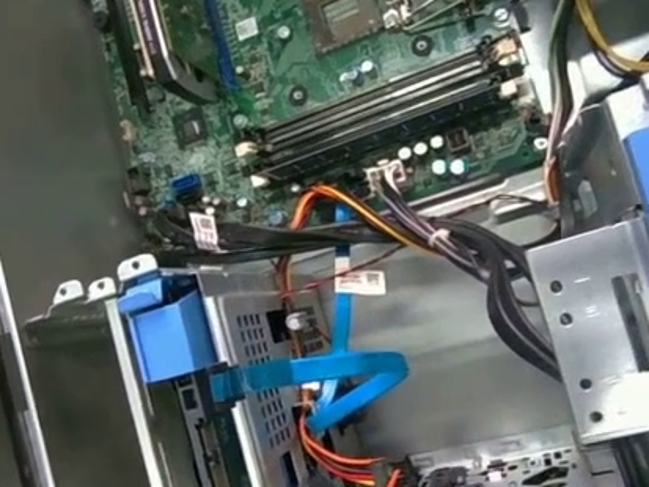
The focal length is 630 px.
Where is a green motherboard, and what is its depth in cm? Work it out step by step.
Pixel: (346, 29)
Edges: (112, 78), (514, 16)
Size in pixels = sqrt((514 - 112)^2 + (78 - 16)^2) = 407 px
Real size: about 25.1 cm
Distance from the camera = focal length * real size / size in pixels = 630 * 25.1 / 407 = 38.9 cm
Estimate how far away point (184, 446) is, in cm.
23.8
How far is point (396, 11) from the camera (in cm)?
34.6
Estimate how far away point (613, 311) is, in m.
0.183
